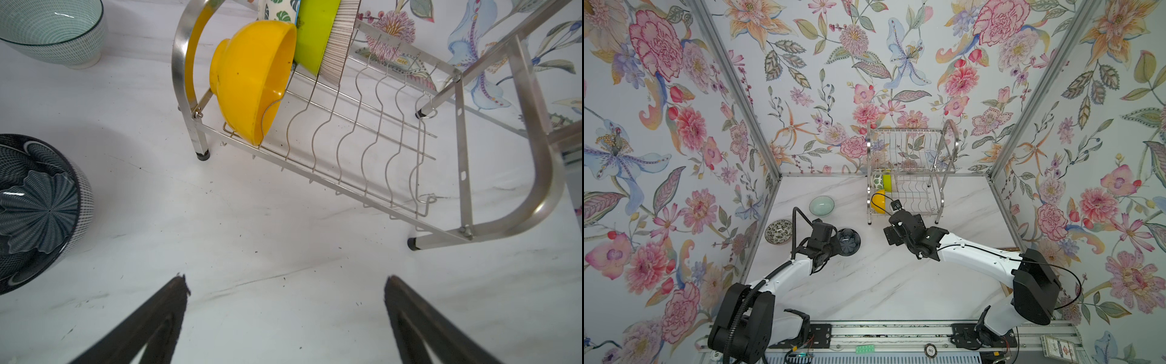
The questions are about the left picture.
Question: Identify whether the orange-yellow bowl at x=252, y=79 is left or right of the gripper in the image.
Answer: Left.

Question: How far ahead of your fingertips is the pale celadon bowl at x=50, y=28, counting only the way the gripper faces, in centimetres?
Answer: 26.5 centimetres.

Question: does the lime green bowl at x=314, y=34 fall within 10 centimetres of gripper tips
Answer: No.

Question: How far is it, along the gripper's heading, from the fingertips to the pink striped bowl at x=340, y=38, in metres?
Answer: 0.192 metres.

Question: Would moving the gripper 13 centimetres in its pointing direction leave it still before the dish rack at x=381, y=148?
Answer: Yes.

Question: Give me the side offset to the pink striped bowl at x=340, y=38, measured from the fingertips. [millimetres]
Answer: Right 64 millimetres.

